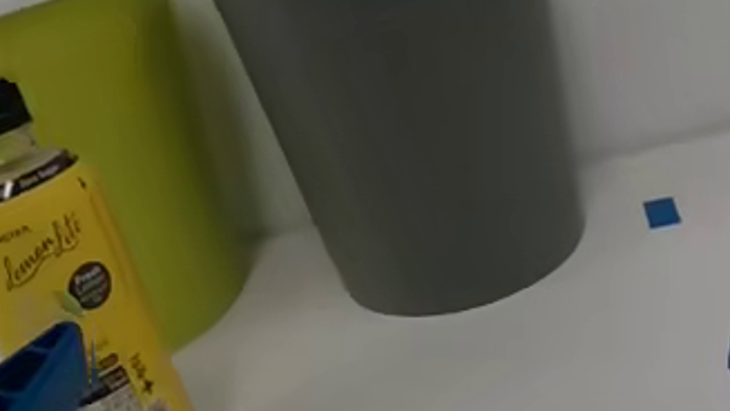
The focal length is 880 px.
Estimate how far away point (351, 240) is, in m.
0.501
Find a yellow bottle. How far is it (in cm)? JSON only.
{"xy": [27, 240], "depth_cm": 34.6}
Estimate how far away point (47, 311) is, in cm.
35.2
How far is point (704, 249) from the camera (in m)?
0.481
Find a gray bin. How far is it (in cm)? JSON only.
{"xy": [418, 90], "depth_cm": 44.8}
